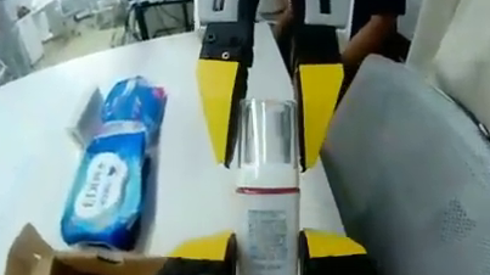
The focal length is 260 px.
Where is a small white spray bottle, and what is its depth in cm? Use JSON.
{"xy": [268, 145], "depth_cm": 10.7}
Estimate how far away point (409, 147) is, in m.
0.25
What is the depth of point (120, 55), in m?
0.64
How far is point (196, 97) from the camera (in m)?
0.47
